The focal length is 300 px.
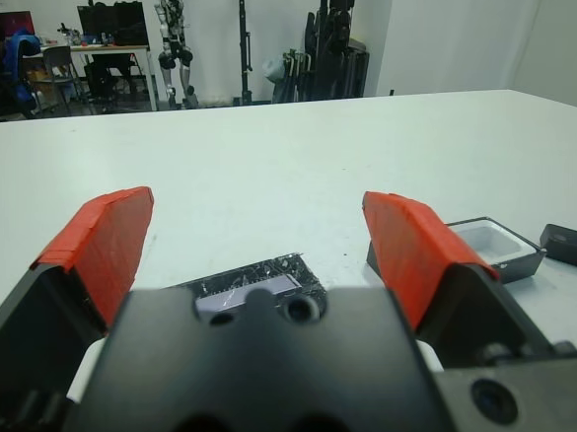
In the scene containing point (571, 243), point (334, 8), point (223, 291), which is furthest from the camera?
point (334, 8)

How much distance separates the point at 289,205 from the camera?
0.303 meters

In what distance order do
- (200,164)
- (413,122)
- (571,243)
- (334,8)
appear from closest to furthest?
(571,243), (200,164), (413,122), (334,8)

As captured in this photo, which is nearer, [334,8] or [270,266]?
[270,266]

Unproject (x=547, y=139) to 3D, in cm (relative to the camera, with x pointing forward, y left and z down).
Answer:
(53.3, -43.2, -12.7)

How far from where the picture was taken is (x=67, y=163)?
1.203 feet

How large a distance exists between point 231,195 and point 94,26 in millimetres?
3056

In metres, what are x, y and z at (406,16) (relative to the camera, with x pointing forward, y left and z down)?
(2.025, -0.762, -1.293)

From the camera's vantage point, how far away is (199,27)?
2.619m

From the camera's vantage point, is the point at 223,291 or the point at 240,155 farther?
the point at 240,155

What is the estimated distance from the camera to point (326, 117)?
1.891 ft

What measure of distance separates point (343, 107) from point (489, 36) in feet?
6.769

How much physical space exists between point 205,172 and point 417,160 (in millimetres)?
283

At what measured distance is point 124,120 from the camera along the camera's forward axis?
0.527 m

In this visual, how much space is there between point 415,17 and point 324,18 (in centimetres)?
71.5

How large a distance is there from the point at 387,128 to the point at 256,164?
0.277 m

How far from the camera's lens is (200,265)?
0.221 metres

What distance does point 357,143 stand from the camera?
46.7 cm

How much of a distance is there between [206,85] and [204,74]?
9.6cm

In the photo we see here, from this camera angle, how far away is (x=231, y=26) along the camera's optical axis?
265.5 cm

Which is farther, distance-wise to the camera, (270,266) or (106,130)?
(106,130)

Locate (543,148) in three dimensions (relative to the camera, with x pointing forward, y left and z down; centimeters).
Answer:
(49.3, -39.4, -10.4)

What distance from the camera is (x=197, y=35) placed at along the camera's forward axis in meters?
2.651
